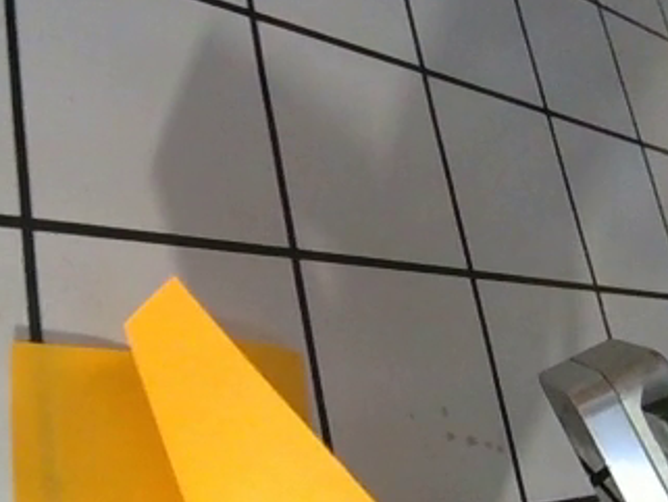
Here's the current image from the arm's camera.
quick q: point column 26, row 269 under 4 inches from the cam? no
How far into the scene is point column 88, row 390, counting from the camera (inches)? about 8.7 inches
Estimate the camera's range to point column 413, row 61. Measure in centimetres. about 39.2 centimetres
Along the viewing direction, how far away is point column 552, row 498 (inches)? about 13.6 inches
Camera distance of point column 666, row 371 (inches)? about 7.5 inches
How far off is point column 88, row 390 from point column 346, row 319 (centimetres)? about 10.8 centimetres
